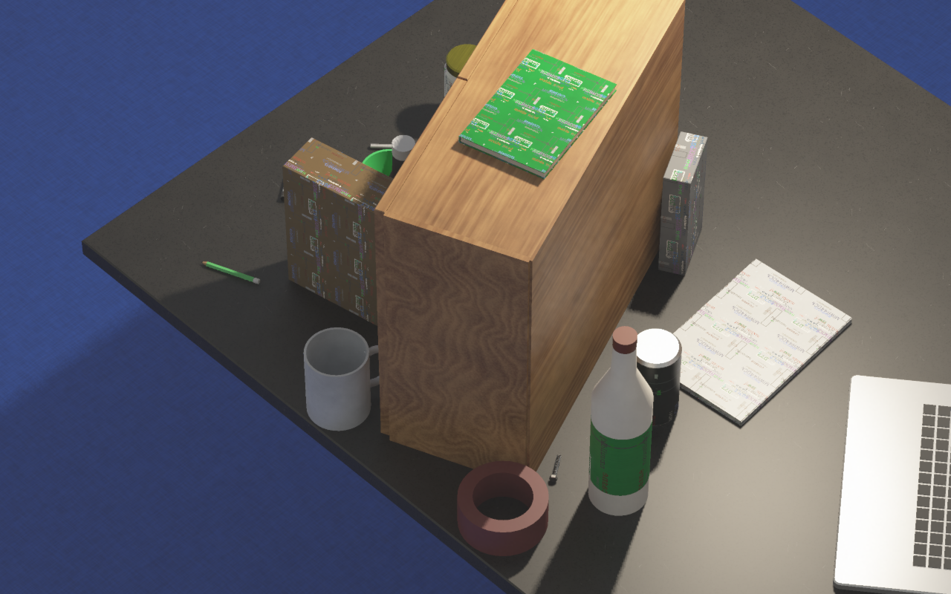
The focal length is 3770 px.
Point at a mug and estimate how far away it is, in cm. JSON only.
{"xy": [338, 379], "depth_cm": 475.0}
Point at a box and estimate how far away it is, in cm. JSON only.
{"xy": [333, 226], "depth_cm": 485.5}
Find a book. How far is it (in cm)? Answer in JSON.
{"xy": [538, 113], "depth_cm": 459.8}
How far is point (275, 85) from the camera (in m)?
6.54
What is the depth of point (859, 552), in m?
4.68
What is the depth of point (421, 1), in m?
6.68
